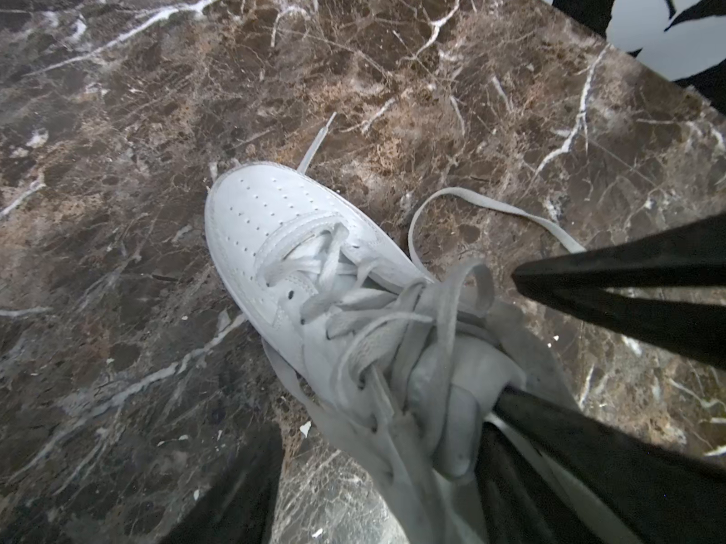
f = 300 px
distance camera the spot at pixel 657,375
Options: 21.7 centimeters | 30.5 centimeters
21.7 centimeters

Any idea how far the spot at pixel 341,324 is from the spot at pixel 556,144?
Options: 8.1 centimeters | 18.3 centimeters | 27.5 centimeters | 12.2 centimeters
27.5 centimeters

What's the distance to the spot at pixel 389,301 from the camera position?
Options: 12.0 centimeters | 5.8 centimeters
12.0 centimeters

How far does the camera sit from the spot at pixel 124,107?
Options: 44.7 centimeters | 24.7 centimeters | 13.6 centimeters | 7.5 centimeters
24.7 centimeters

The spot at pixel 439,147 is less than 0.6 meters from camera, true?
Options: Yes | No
Yes

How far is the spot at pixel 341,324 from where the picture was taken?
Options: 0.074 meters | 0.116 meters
0.116 meters

